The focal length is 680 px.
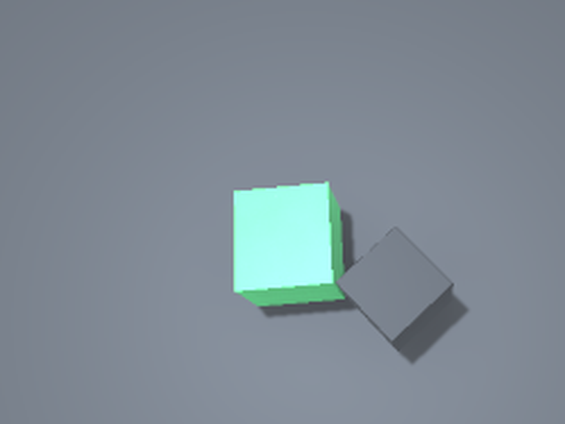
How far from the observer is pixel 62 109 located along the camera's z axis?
435 millimetres

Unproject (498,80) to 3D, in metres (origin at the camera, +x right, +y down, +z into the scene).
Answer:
(0.122, -0.075, 0.377)

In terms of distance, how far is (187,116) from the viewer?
0.415 meters

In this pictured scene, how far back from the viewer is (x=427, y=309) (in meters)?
0.311

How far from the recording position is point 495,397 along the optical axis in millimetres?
325

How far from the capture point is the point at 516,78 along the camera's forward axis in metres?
0.375

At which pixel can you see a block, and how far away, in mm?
(287, 246), 333 mm

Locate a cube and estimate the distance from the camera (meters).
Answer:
(395, 289), 0.314 meters

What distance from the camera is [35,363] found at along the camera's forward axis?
38.8 cm

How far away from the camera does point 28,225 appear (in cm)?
41.6

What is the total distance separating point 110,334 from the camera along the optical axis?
384mm
